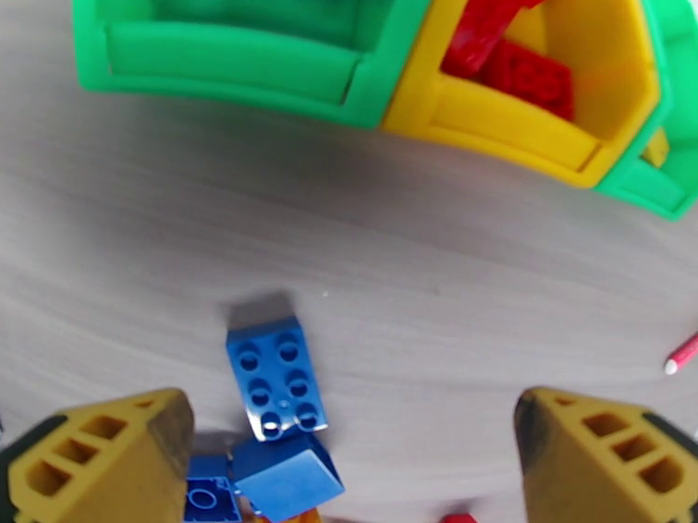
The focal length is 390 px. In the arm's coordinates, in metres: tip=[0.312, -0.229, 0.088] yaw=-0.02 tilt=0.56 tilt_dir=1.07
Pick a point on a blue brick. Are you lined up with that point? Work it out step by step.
Blue brick: pixel (267, 354)
Where the gripper would land: (306, 354)
Error right in the picture ≈ -0.015 m
Error up in the picture ≈ 0.001 m
Picture right, in the arm's axes = (cos(yaw), sin(yaw)) = (cos(-0.02), sin(-0.02)) = (1.000, -0.020)
Picture up, in the arm's axes = (-sin(yaw), cos(yaw)) = (0.020, 1.000)
Move = error right · picture right + error up · picture up = -0.015 · (1.000, -0.020) + 0.001 · (0.020, 1.000) = (-0.015, 0.001) m
Target = tip + move = (0.312, -0.229) + (-0.015, 0.001) = (0.297, -0.228) m
Distance to move = √((-0.015)² + 0.001²) = 0.015 m
Lined up (within 0.02 m)? 0.015 < 0.02, so yes
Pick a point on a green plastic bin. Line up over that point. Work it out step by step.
Green plastic bin: pixel (160, 28)
Where the gripper would land: (306, 354)
Error right in the picture ≈ -0.058 m
Error up in the picture ≈ 0.117 m
Picture right, in the arm's axes = (cos(yaw), sin(yaw)) = (cos(-0.02), sin(-0.02)) = (1.000, -0.020)
Picture up, in the arm's axes = (-sin(yaw), cos(yaw)) = (0.020, 1.000)
Move = error right · picture right + error up · picture up = -0.058 · (1.000, -0.020) + 0.117 · (0.020, 1.000) = (-0.056, 0.118) m
Target = tip + move = (0.312, -0.229) + (-0.056, 0.118) = (0.256, -0.111) m
Distance to move = √((-0.056)² + 0.118²) = 0.131 m
Lined up already (within 0.02 m)? 0.131 ≥ 0.02, so no
